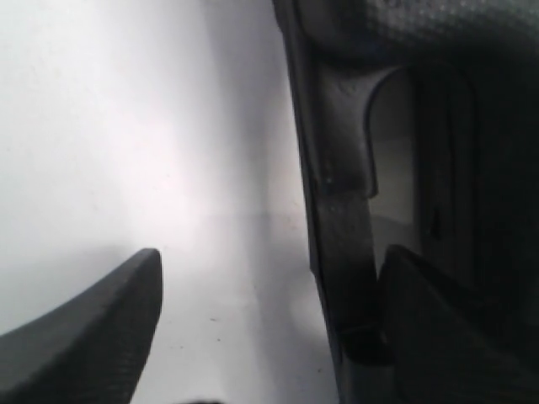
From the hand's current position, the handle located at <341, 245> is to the right.
